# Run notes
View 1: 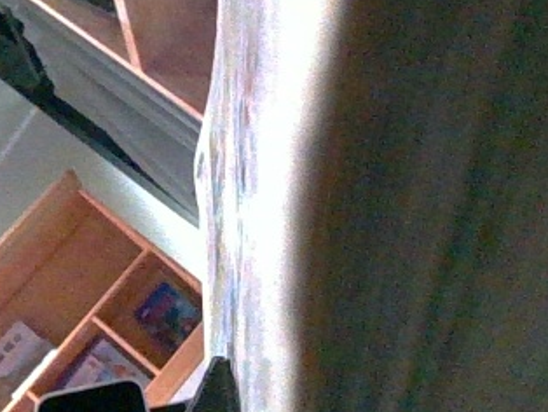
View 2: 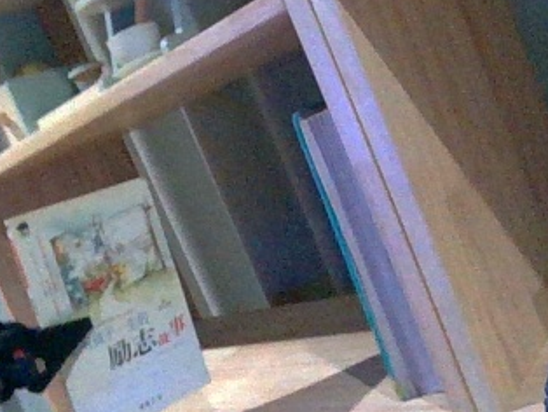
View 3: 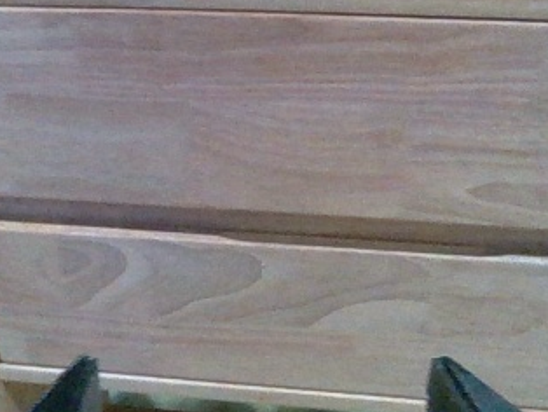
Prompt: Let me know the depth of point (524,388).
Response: about 52.8 cm

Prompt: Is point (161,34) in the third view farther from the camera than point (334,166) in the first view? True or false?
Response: true

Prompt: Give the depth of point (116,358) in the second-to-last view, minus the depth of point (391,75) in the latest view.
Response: 14.5 cm

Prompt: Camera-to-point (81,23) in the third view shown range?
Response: about 39.9 cm

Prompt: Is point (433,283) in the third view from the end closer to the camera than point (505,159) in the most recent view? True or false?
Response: true

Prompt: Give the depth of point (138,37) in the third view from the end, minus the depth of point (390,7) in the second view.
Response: 21.7 cm

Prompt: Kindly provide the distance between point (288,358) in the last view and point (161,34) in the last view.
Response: about 25.7 cm

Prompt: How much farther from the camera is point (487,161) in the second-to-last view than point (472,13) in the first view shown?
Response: 49.9 cm

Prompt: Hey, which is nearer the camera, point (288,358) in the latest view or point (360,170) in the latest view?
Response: point (360,170) in the latest view

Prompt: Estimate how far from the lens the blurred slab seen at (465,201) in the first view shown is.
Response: about 9.0 cm

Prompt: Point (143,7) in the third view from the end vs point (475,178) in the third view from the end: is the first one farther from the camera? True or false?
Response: true

